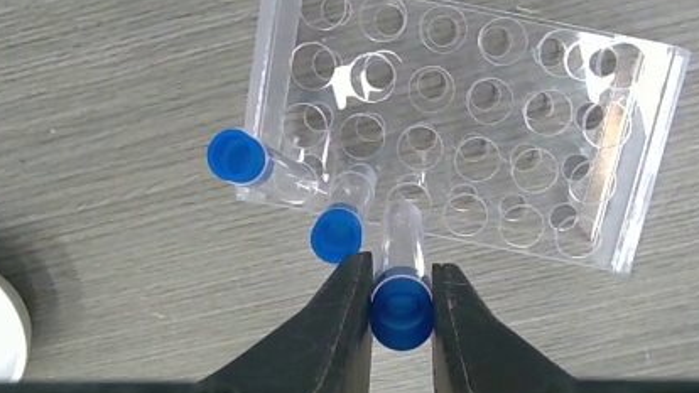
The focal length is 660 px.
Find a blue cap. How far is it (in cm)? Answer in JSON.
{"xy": [400, 311], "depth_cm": 12.6}
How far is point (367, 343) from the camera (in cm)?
11.6
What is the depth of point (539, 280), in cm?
25.6
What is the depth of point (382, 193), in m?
0.247
